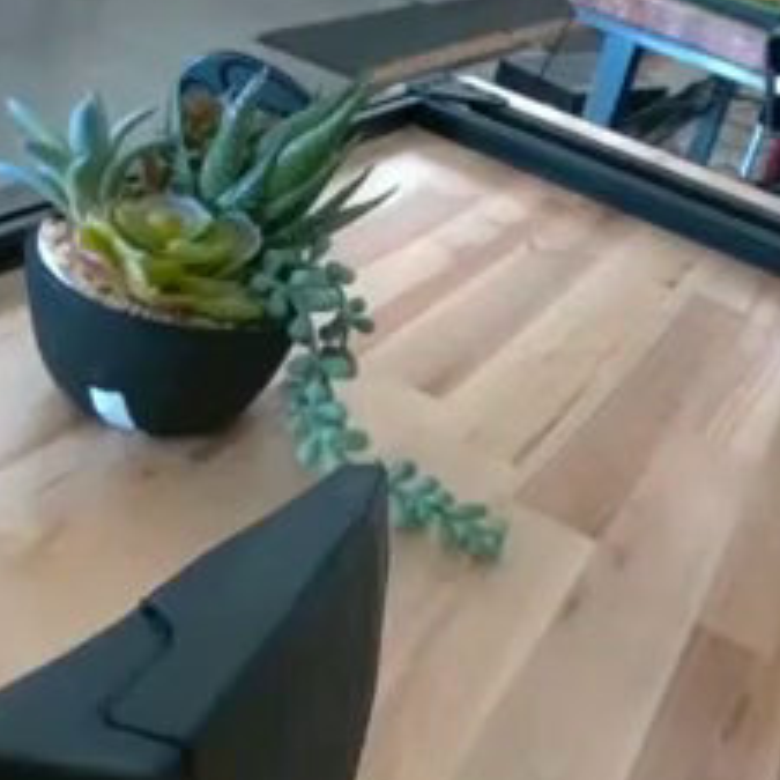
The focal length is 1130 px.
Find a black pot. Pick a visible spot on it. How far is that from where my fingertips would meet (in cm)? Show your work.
Where the fingertips would meet: pixel (624, 525), depth: about 11.0 cm
Black pot: pixel (161, 376), depth: about 38.4 cm
Forward = object depth - fingertip depth = 38.4 - 11.0 = 27.4 cm
Right of the fingertips: about -13.3 cm
Down from the fingertips: about -0.3 cm
Distance = sqrt(forward^2 + right^2 + down^2) = sqrt(27.4^2 + (-13.3)^2 + (-0.3)^2) = 30.5 cm
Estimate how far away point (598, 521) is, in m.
0.44
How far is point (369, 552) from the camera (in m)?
0.09
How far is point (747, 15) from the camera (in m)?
1.83
